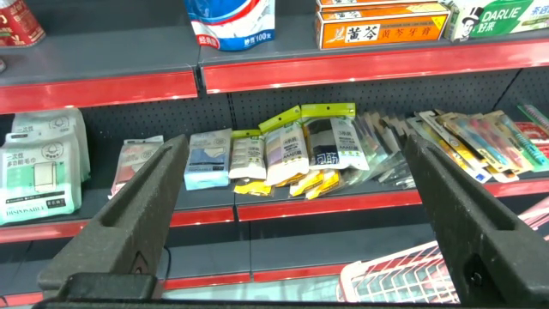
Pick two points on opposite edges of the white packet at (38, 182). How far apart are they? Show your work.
Physical span ≈ 23.4 cm
Edges: (36, 132), (41, 217)
Span in the image = √((41 - 36)² + (217 - 132)²) = 85 px
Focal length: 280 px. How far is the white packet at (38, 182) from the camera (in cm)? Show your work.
Distance from the camera = focal length · physical span / span in the image = 280 · 23.4 / 85 = 77.1 cm
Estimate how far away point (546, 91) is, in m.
0.92
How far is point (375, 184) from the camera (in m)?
0.71
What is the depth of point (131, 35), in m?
0.48
